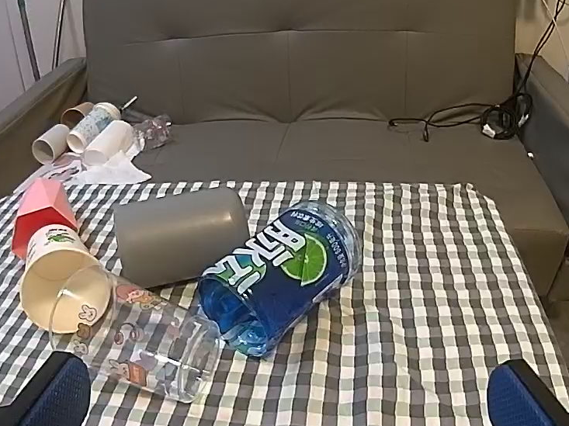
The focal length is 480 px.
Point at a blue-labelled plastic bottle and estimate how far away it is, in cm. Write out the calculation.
Position in the image: (301, 257)
Opposite edges: (217, 325), (352, 224)
Span in pixels = sqrt((352 - 217)^2 + (325 - 224)^2) = 169 px
Real span: about 11.7 cm
Distance = focal length * real span / span in pixels = 480 * 11.7 / 169 = 33.2 cm
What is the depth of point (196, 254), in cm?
35.8
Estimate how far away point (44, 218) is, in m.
0.382
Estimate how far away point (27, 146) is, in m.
1.022
